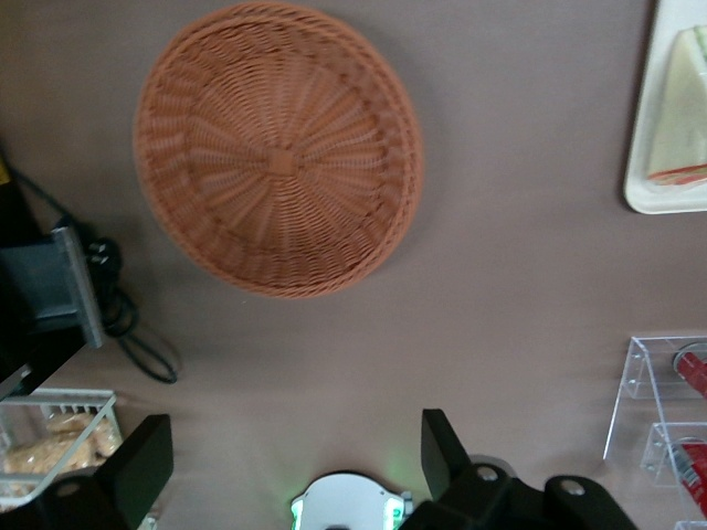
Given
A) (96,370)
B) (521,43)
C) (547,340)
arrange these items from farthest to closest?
(96,370) > (547,340) > (521,43)

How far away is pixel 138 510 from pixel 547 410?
23.94 inches

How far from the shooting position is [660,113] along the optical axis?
43.1 cm

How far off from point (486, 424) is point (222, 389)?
39.6 centimetres

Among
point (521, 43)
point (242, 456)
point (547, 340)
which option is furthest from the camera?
point (242, 456)

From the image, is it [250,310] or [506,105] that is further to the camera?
[250,310]

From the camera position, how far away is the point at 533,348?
22.39 inches

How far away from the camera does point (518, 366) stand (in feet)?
1.908

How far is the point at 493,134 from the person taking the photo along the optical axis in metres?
0.455

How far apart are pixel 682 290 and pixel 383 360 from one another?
1.246 feet

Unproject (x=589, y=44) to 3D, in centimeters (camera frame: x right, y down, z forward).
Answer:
(22.6, -21.9, 41.3)

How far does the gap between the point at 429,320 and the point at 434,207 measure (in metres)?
0.154

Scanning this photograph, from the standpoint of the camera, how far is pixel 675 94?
42.3cm

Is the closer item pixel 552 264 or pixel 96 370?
pixel 552 264

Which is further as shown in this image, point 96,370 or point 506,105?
point 96,370

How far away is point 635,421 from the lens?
1.999 feet

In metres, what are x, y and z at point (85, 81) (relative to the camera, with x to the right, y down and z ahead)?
(-0.294, -0.206, 0.462)

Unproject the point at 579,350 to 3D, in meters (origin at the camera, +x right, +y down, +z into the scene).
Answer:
(0.295, 0.106, 0.564)

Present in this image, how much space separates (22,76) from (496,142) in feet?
1.704

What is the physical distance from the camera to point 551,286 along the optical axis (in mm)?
527

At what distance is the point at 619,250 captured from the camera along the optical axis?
500mm

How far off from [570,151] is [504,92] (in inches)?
3.86

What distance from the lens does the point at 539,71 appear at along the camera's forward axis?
1.397 feet
